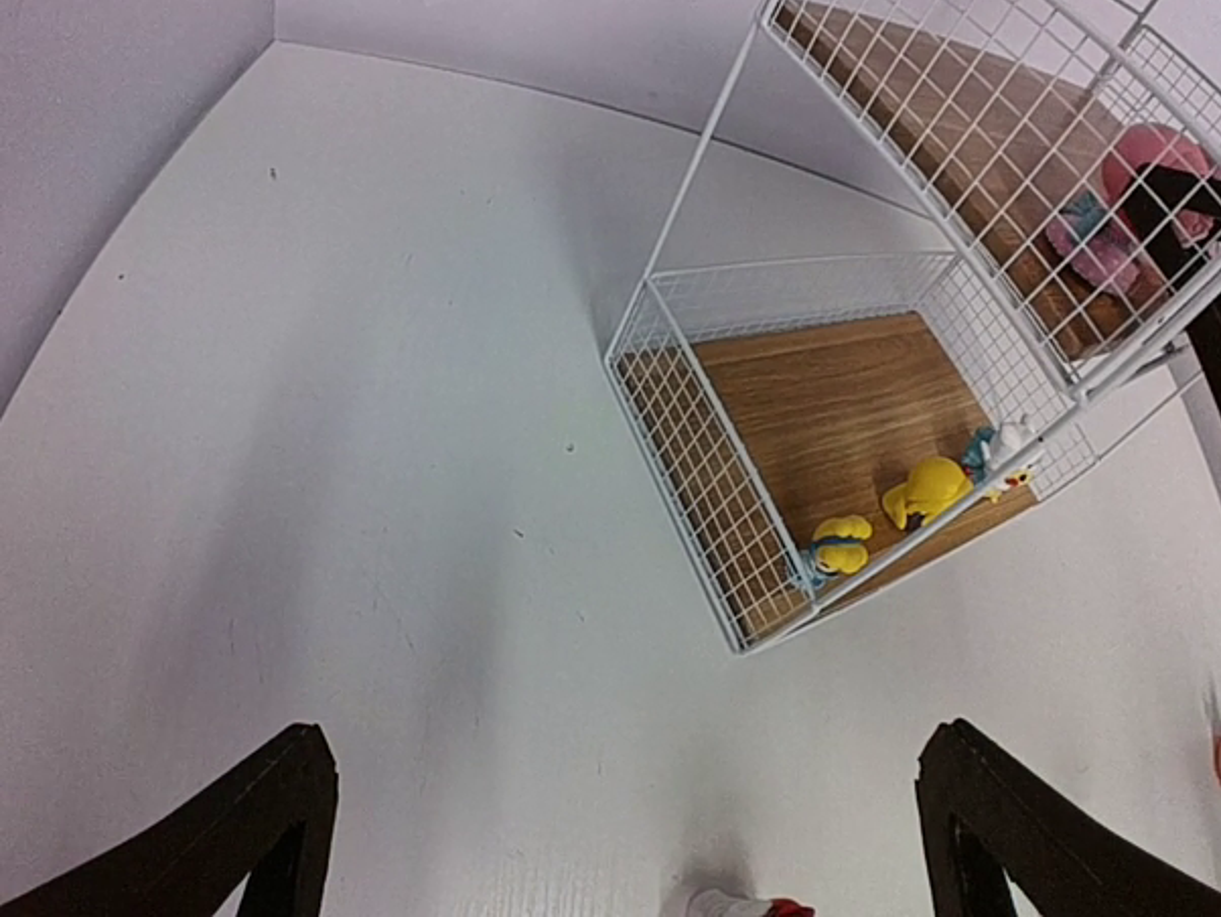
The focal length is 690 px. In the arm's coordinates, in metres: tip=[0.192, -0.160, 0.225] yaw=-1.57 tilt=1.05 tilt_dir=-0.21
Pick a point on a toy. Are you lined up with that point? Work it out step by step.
Toy: at (936, 485)
Spot straight below the gripper: (459, 795)
Offset right in the image ≈ 0.252 m
Offset up in the image ≈ 0.170 m
Image right, in the arm's axes = (cos(yaw), sin(yaw)) = (cos(-1.57), sin(-1.57)) = (0.001, -1.000)
Image up, in the arm's axes = (-sin(yaw), cos(yaw)) = (1.000, 0.001)
Move = offset right × image right + offset up × image up = 0.252 × (0.001, -1.000) + 0.170 × (1.000, 0.001) = (0.170, -0.252) m
Goal = tip + move = (0.192, -0.160) + (0.170, -0.252) = (0.362, -0.412) m
Length of the move = √(0.170² + (-0.252)²) = 0.304 m
Lined up (within 0.02 m)? 0.304 ≥ 0.02, so no
